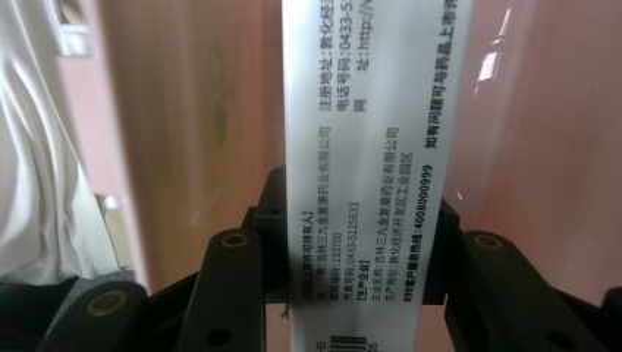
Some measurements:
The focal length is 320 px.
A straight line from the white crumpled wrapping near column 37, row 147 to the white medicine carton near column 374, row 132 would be 10.2 inches long.
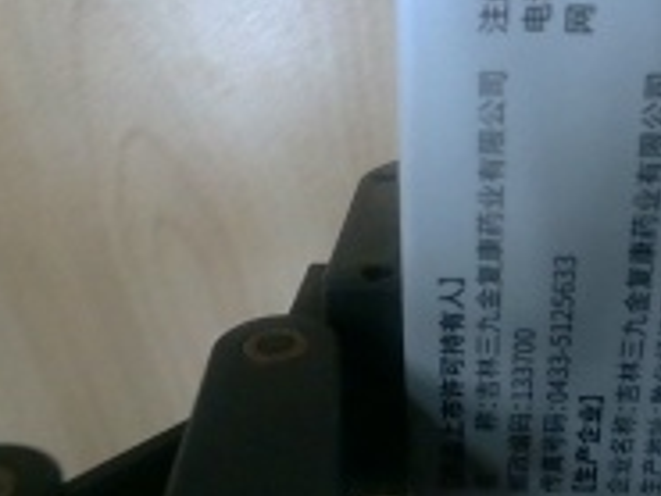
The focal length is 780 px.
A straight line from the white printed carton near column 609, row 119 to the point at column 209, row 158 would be 5.1 inches long.
